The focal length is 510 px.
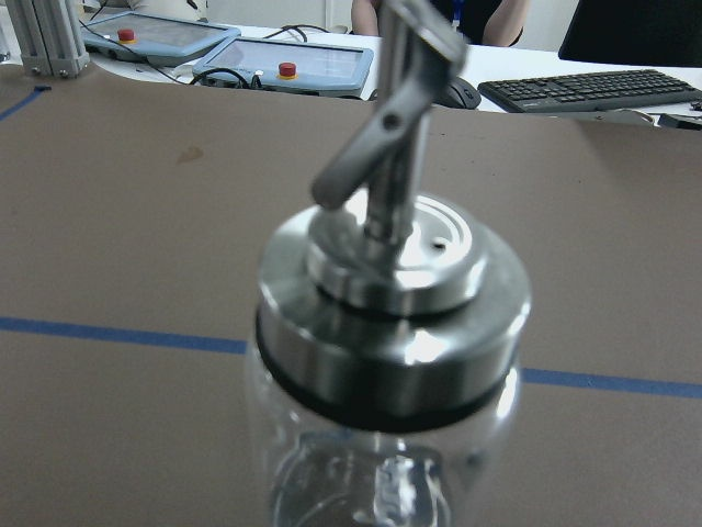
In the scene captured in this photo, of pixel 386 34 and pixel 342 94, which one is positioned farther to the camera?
pixel 342 94

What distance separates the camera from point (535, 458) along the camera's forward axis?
25.1cm

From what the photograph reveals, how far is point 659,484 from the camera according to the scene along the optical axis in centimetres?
24.4

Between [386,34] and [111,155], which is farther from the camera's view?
[111,155]

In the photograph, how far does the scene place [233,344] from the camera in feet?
0.97

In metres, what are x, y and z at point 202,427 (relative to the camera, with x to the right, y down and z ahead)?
(-0.074, 0.082, 0.252)

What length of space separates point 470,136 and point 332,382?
460mm

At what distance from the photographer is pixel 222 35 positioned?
3.373 ft

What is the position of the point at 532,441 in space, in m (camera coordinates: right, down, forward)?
(0.092, 0.092, 0.258)

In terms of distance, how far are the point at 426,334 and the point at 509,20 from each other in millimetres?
1550

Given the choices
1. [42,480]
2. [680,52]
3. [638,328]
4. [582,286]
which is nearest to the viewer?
[42,480]

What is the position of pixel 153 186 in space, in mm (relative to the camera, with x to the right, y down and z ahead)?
(-168, -64, 427)

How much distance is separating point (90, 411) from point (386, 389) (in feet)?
0.61

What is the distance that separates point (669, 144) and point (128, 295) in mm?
573

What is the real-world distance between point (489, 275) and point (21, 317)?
0.919ft

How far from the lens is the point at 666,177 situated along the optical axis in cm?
50.1

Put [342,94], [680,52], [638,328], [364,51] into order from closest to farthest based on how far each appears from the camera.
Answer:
[638,328]
[680,52]
[342,94]
[364,51]

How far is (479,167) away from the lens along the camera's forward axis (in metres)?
0.49

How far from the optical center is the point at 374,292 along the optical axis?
13.8cm

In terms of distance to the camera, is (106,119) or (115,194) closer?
(115,194)

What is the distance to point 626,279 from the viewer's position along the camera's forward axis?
1.209 ft

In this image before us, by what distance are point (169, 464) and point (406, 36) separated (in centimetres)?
21.2

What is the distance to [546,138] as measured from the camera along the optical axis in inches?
21.82
